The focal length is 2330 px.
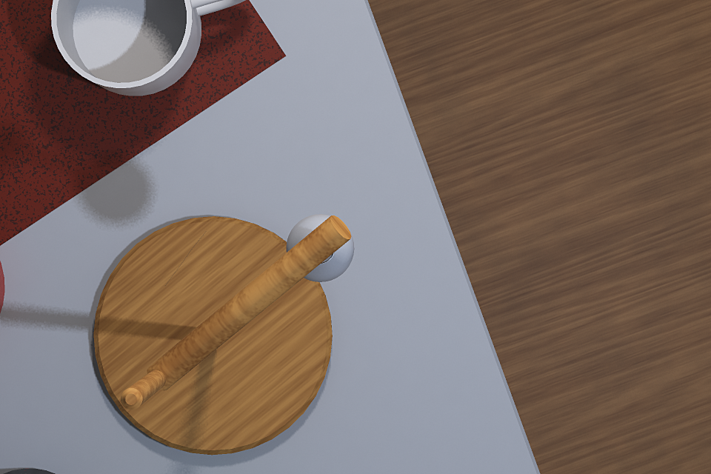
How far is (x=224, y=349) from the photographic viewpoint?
1.38m

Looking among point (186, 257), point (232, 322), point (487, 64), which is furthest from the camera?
point (487, 64)

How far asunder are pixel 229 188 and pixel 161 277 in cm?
6.8

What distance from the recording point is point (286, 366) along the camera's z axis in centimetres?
138.3

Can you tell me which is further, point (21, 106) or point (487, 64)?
point (487, 64)

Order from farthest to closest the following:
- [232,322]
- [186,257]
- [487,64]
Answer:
[487,64] → [186,257] → [232,322]

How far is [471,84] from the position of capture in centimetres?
201.6

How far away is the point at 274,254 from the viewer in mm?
1383

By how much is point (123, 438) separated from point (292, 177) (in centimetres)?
18.6

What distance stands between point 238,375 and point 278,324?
3.9 cm

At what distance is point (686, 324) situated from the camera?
201.8 centimetres

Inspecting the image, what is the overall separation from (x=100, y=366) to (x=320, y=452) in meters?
0.14

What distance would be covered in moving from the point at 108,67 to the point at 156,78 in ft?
0.28

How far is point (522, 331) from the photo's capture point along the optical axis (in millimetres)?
2018

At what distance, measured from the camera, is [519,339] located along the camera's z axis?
79.43 inches

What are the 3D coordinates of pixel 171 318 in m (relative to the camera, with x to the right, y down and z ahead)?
(-0.109, 0.049, 1.383)

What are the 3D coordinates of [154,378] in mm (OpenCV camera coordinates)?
(-82, 58, 953)

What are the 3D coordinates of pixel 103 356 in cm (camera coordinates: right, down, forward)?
(-15.0, 7.1, 138.3)

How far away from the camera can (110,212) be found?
4.583 ft

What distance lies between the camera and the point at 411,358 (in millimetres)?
1397

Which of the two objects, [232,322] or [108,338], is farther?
[108,338]

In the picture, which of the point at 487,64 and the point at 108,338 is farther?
the point at 487,64

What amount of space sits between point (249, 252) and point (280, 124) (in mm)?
80
